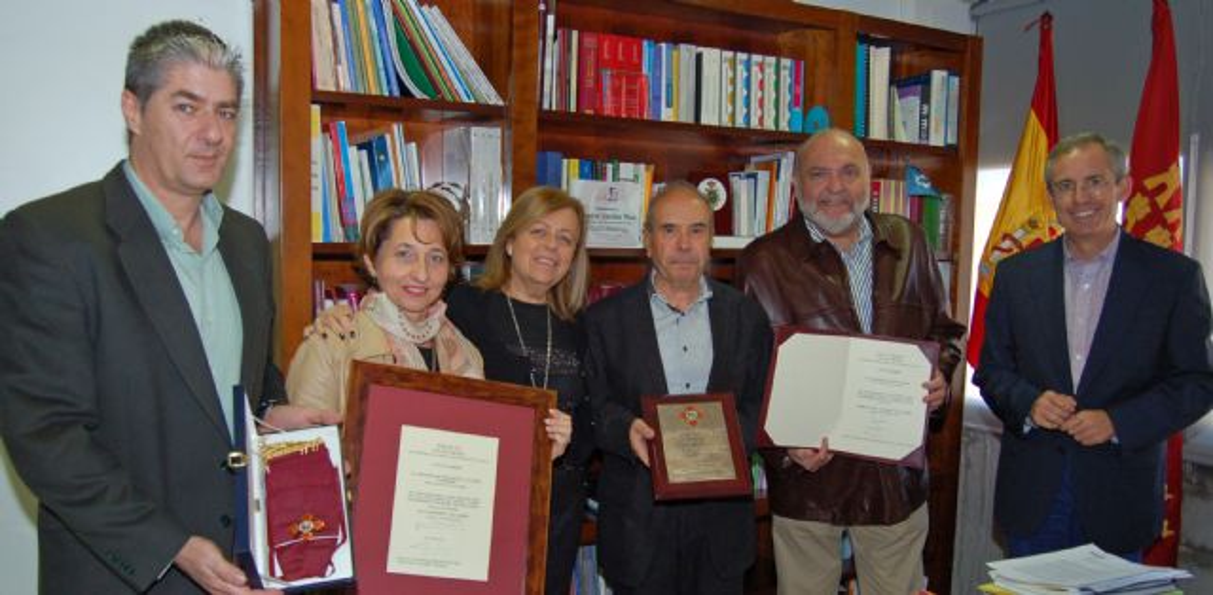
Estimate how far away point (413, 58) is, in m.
3.049
